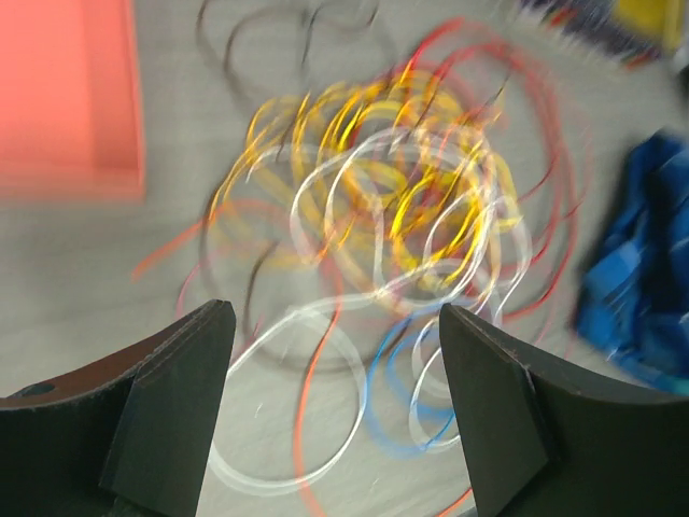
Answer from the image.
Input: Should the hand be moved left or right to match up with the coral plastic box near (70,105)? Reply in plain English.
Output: The coral plastic box near (70,105) is positioned to the gripper's left.
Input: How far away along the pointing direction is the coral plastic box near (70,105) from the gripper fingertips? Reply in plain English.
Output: The approach depth from the fingertips to the coral plastic box near (70,105) is about 14.5 centimetres.
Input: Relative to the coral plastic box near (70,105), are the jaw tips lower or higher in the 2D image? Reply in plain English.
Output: In the 2D image, the jaw tips appear lower than the coral plastic box near (70,105).
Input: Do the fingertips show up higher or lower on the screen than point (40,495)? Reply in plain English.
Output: In the camera image, the fingertips appear higher than point (40,495).
